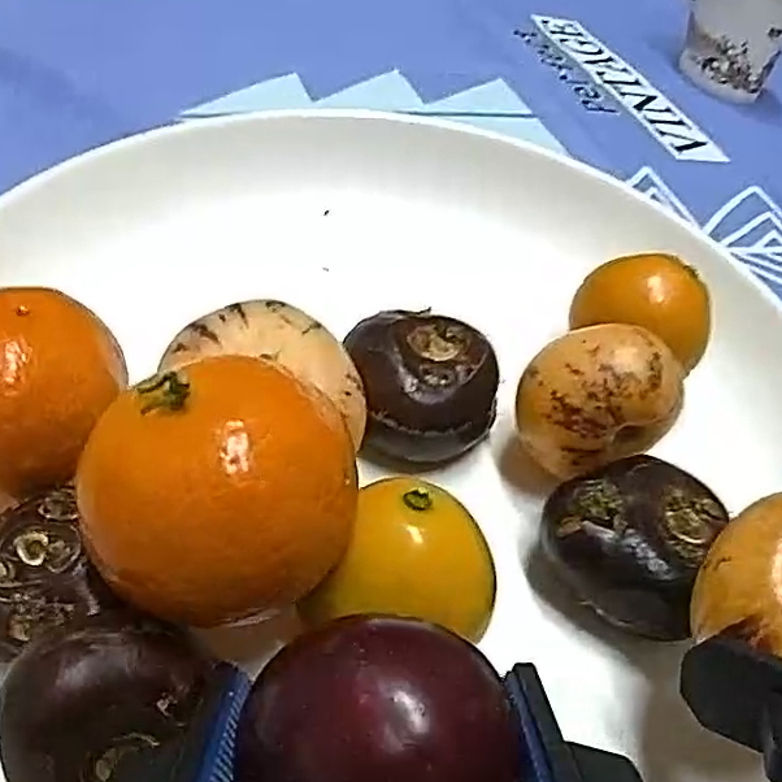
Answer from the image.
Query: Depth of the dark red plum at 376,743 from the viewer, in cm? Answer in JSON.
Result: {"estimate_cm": 9.6}
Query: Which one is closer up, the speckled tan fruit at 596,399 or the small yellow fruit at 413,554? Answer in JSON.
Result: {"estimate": "small yellow fruit"}
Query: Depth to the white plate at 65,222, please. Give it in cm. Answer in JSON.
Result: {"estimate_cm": 20.5}
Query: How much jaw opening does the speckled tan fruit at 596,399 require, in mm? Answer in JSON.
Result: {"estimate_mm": 41}
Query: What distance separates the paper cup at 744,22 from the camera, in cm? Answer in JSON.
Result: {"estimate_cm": 36.4}
